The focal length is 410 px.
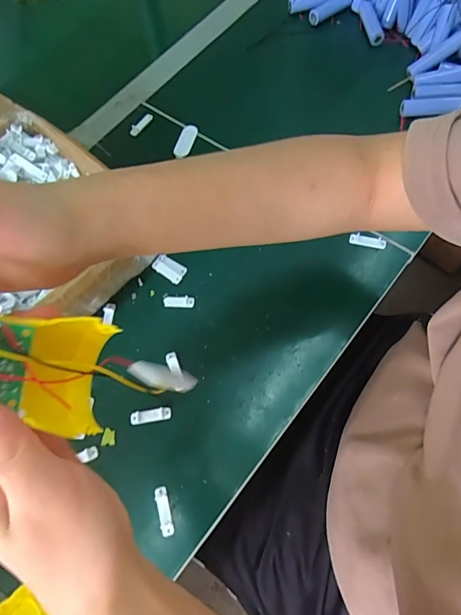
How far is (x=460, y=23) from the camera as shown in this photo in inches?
19.45

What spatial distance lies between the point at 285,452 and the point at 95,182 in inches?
13.97

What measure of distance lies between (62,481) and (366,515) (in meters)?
0.308

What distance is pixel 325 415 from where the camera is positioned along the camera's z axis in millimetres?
453

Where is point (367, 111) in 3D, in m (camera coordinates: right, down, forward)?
(0.212, -0.303, 0.634)

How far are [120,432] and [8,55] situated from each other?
1371mm

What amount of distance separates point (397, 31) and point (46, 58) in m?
1.138

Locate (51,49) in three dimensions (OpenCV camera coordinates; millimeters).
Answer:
(-536, -771, 1232)

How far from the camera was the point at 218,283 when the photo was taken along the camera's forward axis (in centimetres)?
43.0

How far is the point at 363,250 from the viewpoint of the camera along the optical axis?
0.429 meters

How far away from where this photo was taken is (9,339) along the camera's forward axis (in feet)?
0.530

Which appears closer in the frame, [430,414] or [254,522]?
[430,414]

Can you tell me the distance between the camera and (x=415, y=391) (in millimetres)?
393

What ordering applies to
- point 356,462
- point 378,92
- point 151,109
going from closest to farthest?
point 356,462 < point 151,109 < point 378,92

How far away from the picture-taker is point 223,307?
16.70 inches

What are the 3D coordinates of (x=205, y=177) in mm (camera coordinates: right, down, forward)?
(-14, -73, 231)

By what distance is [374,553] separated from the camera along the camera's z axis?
35.4cm

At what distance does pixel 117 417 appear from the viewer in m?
0.381

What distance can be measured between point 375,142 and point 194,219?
15.7 cm

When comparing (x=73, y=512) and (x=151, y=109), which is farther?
(x=151, y=109)

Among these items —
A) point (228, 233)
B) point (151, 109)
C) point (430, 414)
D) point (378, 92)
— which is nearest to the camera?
point (228, 233)

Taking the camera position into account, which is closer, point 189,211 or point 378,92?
point 189,211

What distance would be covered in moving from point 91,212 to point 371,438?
32.5 cm
